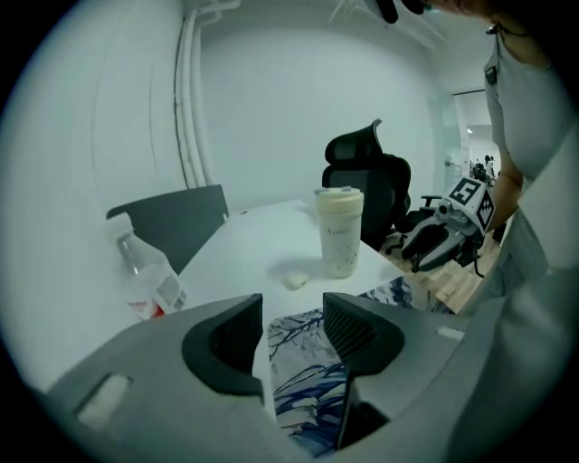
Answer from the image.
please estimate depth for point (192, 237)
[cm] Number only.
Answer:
46.1
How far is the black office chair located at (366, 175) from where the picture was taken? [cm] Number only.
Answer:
46.7
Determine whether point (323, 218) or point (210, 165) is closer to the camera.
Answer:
point (323, 218)
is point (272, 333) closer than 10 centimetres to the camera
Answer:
no
